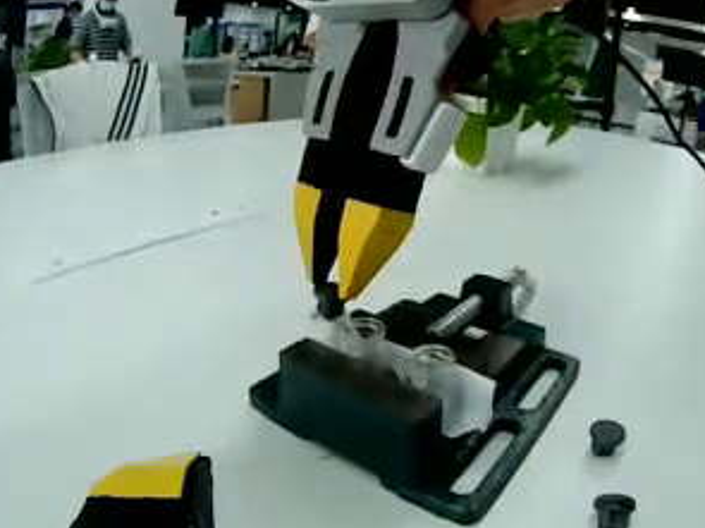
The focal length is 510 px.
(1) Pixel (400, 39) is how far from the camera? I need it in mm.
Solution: 205 mm
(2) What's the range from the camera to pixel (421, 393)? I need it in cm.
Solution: 22.1 cm
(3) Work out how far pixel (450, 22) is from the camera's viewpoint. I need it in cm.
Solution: 19.0 cm
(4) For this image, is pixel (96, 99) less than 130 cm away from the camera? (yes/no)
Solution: yes
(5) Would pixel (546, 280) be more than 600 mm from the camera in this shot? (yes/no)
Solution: no
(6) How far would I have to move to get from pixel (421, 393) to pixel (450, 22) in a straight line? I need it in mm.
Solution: 161 mm
